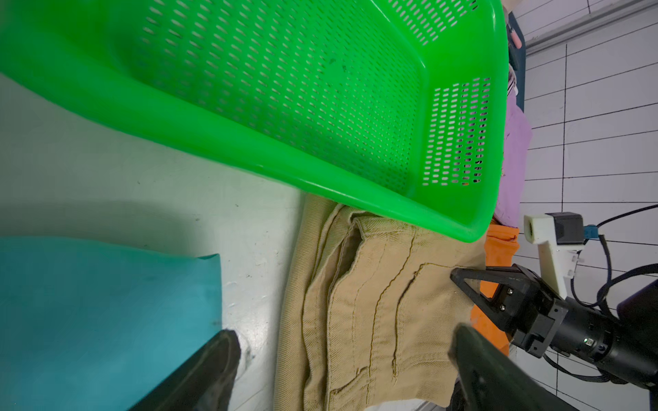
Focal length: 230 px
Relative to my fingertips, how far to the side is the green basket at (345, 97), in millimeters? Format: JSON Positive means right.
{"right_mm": 13}

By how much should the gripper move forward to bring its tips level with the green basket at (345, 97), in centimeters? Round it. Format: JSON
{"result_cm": 20}

